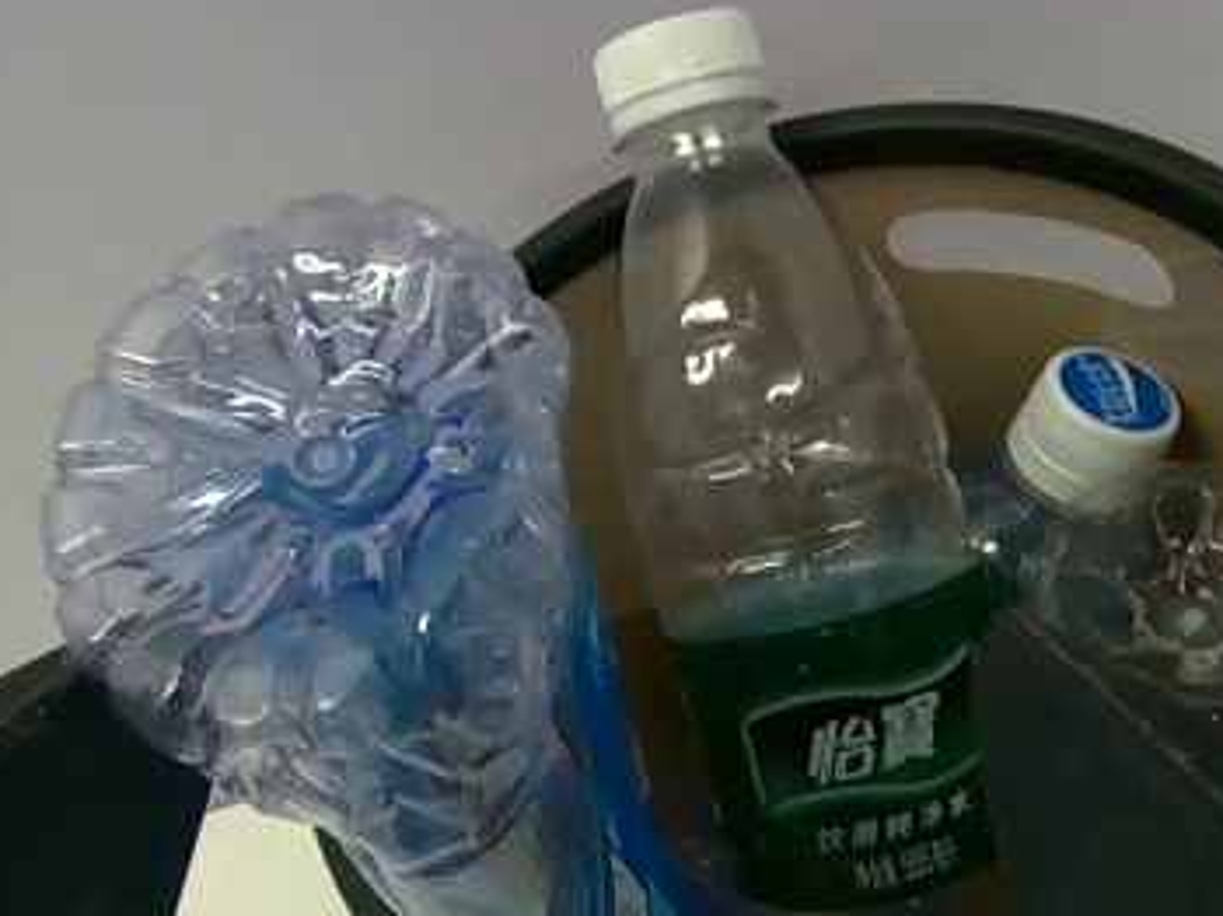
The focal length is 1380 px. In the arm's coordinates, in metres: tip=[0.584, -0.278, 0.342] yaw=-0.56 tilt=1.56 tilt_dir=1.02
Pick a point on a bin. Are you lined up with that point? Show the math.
Bin: pixel (1029, 232)
Spot straight below the gripper: (597, 634)
Gap right in the image ≈ 0.058 m
Gap up in the image ≈ 0.130 m
Image right, in the arm's axes = (cos(yaw), sin(yaw)) = (cos(-0.56), sin(-0.56)) = (0.847, -0.531)
Image up, in the arm's axes = (-sin(yaw), cos(yaw)) = (0.531, 0.847)
Move = gap right × image right + gap up × image up = 0.058 × (0.847, -0.531) + 0.130 × (0.531, 0.847) = (0.118, 0.079) m
Target = tip + move = (0.584, -0.278) + (0.118, 0.079) = (0.702, -0.199) m
Distance to move = √(0.118² + 0.079²) = 0.142 m
Lined up (within 0.02 m)? 0.142 ≥ 0.02, so no
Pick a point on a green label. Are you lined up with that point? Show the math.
Green label: pixel (836, 728)
Spot straight below the gripper: (597, 634)
Gap right in the image ≈ 0.008 m
Gap up in the image ≈ 0.034 m, ignoring height (the point only appears below the landing spot because of the viewpoint)
Image right, in the arm's axes = (cos(yaw), sin(yaw)) = (cos(-0.56), sin(-0.56)) = (0.847, -0.531)
Image up, in the arm's axes = (-sin(yaw), cos(yaw)) = (0.531, 0.847)
Move = gap right × image right + gap up × image up = 0.008 × (0.847, -0.531) + 0.034 × (0.531, 0.847) = (0.025, 0.025) m
Target = tip + move = (0.584, -0.278) + (0.025, 0.025) = (0.609, -0.253) m
Distance to move = √(0.025² + 0.025²) = 0.035 m
Lined up (within 0.02 m)? 0.035 ≥ 0.02, so no
